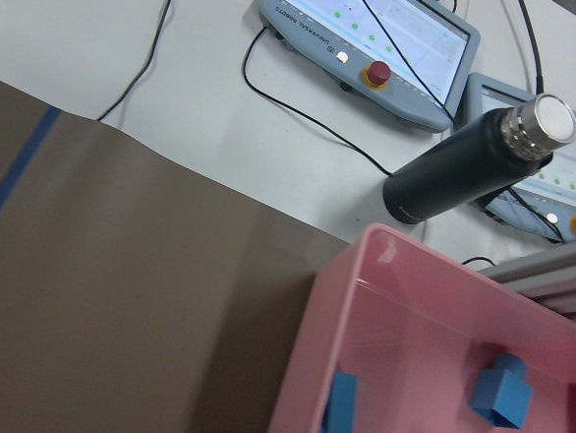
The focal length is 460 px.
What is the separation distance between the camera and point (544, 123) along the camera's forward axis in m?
0.389

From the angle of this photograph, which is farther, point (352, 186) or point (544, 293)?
point (352, 186)

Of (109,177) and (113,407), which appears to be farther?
(109,177)

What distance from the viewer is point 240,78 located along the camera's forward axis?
573 millimetres

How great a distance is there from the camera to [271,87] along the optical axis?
585mm

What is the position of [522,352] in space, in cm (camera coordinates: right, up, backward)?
(21.4, -12.4, -41.9)

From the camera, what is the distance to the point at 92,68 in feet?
1.673

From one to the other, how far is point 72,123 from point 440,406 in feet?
1.279

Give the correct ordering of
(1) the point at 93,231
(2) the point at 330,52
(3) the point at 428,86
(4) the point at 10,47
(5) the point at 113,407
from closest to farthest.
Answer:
(5) the point at 113,407 < (1) the point at 93,231 < (4) the point at 10,47 < (2) the point at 330,52 < (3) the point at 428,86

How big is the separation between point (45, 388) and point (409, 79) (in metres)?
0.551

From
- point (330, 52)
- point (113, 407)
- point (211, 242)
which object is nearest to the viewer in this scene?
point (113, 407)

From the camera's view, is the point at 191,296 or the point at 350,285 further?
the point at 191,296

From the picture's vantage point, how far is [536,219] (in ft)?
2.018

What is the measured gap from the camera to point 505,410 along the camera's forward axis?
38.0 centimetres

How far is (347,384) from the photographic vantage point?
34.0 centimetres

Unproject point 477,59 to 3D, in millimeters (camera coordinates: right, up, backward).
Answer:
(308, 256, -746)

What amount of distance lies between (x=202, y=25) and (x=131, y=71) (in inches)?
4.68

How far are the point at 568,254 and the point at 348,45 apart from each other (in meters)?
0.410

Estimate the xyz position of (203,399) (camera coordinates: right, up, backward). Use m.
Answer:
(-0.062, -0.134, -0.337)

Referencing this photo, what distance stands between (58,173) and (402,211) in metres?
0.382

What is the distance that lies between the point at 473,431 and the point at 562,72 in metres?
0.686

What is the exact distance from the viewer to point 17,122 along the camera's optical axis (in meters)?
0.354

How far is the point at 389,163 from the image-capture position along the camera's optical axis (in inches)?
23.94
